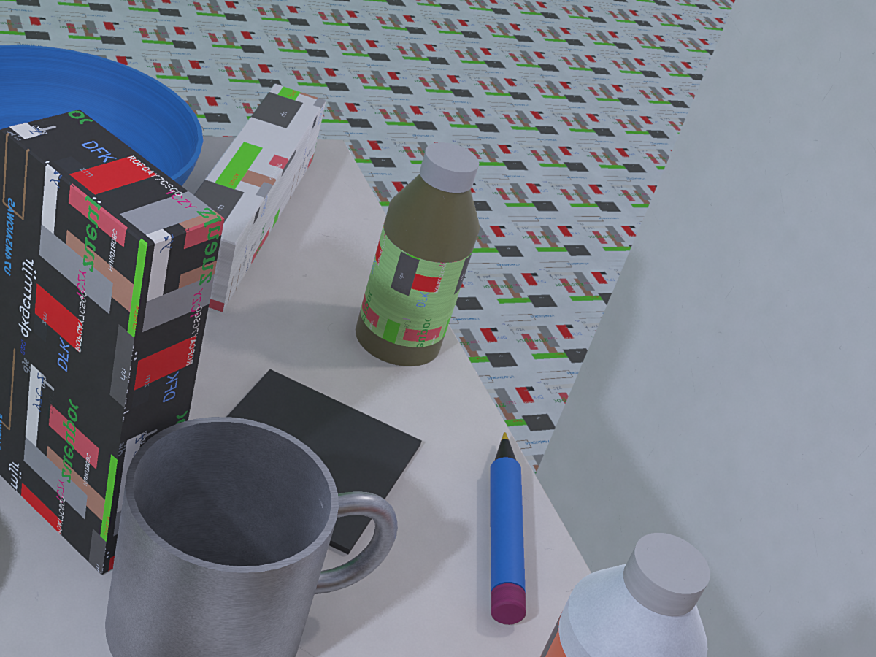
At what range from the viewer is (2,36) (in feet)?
8.18

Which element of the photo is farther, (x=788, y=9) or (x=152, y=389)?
(x=788, y=9)

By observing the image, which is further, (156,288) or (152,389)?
(152,389)

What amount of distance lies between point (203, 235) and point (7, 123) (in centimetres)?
38.4

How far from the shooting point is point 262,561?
56.5cm

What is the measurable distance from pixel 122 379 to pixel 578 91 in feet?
8.62

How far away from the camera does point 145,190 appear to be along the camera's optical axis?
0.47 m

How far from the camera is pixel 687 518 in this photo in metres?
1.06

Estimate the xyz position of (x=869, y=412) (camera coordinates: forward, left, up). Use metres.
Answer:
(0.863, -0.303, -0.059)

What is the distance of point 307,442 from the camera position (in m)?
0.64

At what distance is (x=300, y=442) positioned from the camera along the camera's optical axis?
52.2 centimetres

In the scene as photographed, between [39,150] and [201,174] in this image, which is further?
[201,174]

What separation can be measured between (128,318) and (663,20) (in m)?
3.28

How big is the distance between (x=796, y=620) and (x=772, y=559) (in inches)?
1.95

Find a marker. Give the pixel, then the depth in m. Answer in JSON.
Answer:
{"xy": [506, 537], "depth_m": 0.607}

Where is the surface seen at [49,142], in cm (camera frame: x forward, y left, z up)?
(47.7, 15.1, 7.2)

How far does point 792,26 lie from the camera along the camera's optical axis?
0.92 metres

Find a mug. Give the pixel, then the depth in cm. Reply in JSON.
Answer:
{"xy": [229, 520], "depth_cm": 55.7}

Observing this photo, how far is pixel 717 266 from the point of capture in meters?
1.01
